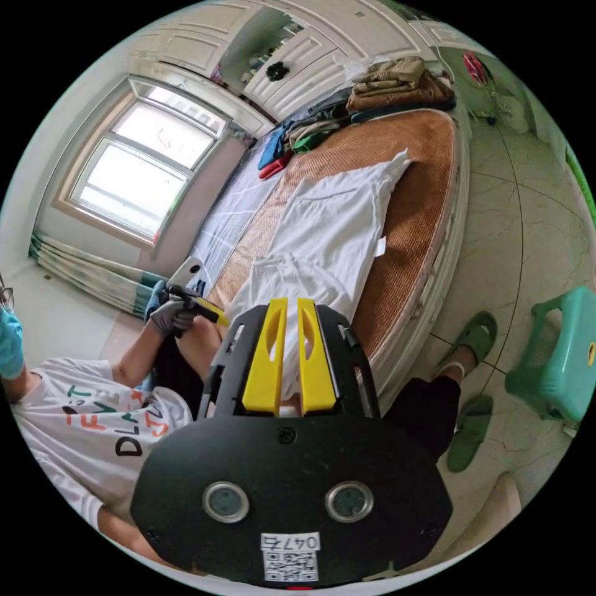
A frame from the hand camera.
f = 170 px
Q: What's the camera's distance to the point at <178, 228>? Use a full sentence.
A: The point at <178, 228> appears at a camera distance of 155.8 centimeters.
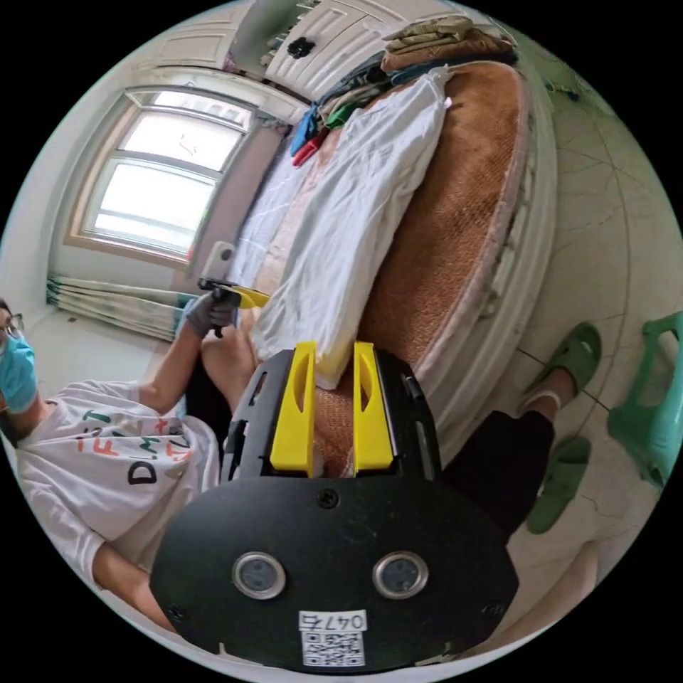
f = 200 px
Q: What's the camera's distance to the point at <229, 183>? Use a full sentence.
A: The point at <229, 183> appears at a camera distance of 134.4 centimeters.
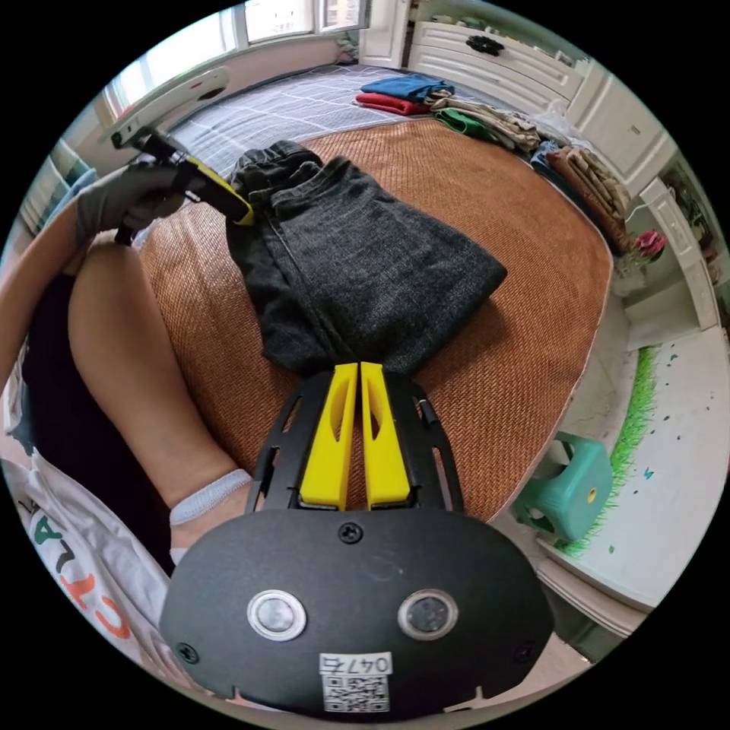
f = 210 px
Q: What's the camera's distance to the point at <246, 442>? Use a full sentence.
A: The point at <246, 442> appears at a camera distance of 17.4 centimeters.
